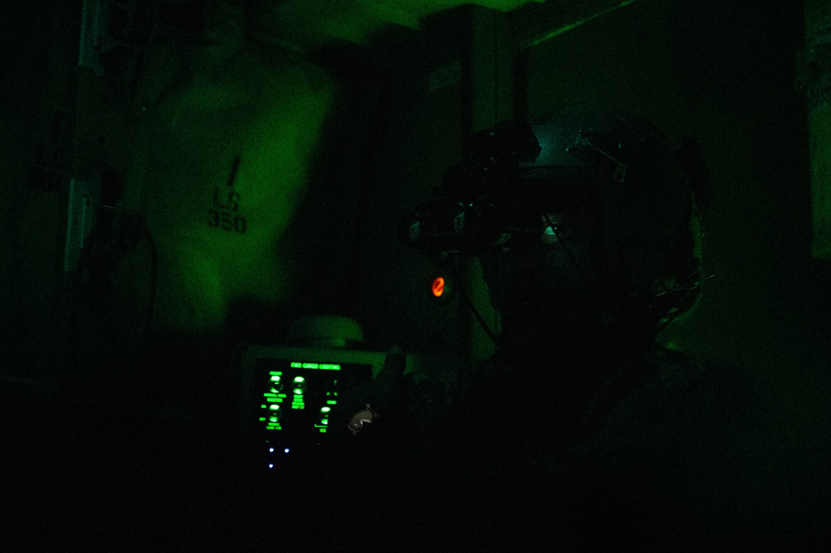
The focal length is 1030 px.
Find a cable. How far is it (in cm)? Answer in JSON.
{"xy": [153, 286], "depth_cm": 177.1}
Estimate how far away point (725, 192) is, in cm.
167.1
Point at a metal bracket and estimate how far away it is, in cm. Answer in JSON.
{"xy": [79, 219], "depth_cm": 167.3}
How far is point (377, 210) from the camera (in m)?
2.209
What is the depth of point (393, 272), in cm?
214.4
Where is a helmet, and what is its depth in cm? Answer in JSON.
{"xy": [575, 216], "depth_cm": 148.4}
